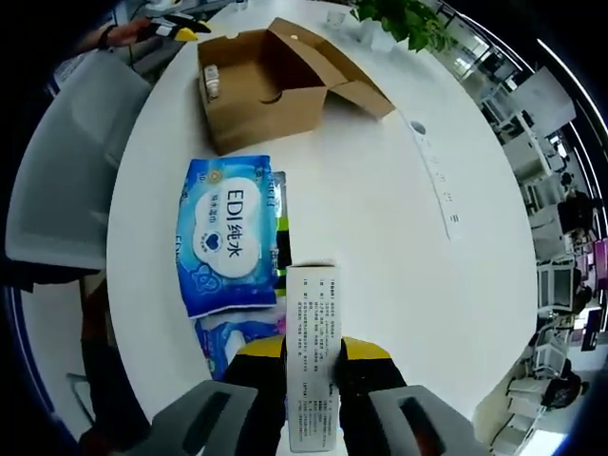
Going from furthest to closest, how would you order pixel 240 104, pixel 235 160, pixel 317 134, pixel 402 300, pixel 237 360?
pixel 317 134
pixel 402 300
pixel 235 160
pixel 240 104
pixel 237 360

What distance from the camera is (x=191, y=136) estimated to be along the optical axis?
243 mm

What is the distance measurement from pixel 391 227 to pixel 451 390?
360 mm

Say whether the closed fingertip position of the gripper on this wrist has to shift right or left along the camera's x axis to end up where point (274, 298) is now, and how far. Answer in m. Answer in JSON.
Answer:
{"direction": "left", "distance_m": 0.048}

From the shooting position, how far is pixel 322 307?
3.67 inches

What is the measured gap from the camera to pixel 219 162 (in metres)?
0.201

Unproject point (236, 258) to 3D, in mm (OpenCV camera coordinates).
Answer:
(-76, 14, 189)

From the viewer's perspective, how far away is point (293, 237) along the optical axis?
246mm

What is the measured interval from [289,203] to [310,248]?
6.3 centimetres

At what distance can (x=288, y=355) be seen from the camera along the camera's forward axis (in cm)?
8.6

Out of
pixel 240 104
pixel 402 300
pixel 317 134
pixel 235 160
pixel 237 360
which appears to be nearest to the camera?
pixel 237 360

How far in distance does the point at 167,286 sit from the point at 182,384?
13.6 cm

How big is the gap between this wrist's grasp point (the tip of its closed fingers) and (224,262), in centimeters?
12.1

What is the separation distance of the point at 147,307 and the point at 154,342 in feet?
0.159

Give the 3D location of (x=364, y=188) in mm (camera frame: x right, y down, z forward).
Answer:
(75, -82, 280)

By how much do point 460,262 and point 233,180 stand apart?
15.20 inches

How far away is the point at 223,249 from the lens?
0.188 m

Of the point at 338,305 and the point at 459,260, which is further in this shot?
the point at 459,260

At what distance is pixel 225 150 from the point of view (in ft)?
0.775

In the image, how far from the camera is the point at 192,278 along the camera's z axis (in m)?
0.175

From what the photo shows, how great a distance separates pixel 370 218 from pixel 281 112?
0.615ft

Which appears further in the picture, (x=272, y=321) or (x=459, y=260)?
(x=459, y=260)

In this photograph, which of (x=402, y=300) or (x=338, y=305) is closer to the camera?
(x=338, y=305)

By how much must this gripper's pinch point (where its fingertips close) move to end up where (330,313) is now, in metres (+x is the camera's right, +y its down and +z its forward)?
(-0.003, -0.022, -0.035)

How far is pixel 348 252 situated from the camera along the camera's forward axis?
25.6 centimetres

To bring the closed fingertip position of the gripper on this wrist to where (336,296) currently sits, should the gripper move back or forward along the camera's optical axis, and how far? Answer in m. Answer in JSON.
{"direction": "back", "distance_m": 0.033}

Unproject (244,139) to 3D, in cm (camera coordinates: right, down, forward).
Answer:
(-9.2, -14.2, 23.3)
